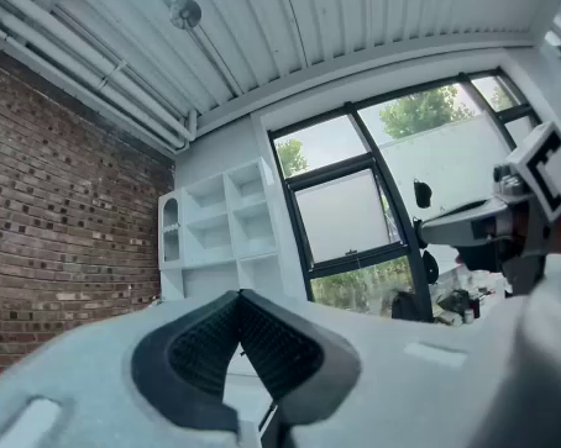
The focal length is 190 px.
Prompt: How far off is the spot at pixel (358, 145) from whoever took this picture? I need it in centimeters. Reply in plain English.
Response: The camera is separated from the spot at pixel (358, 145) by 178.4 centimeters.

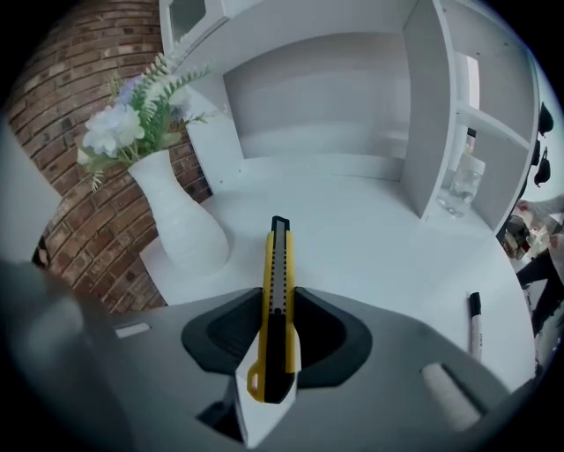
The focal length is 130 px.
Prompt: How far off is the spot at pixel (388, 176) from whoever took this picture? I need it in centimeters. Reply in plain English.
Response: The camera is separated from the spot at pixel (388, 176) by 37.7 centimeters.

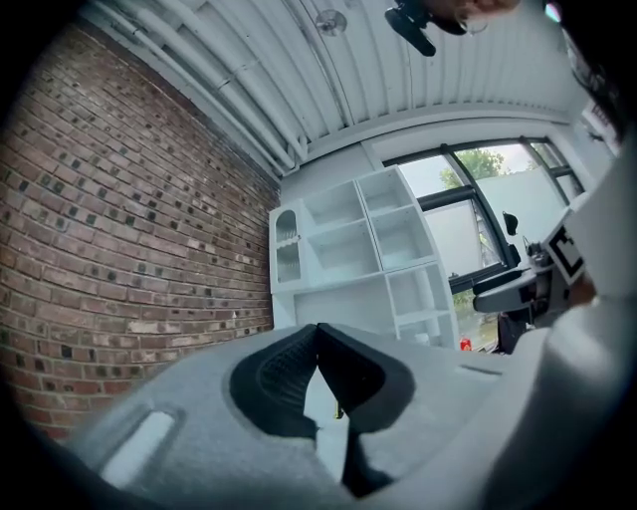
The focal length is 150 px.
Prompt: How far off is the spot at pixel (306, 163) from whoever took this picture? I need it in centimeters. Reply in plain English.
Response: The camera is separated from the spot at pixel (306, 163) by 165.9 centimeters.

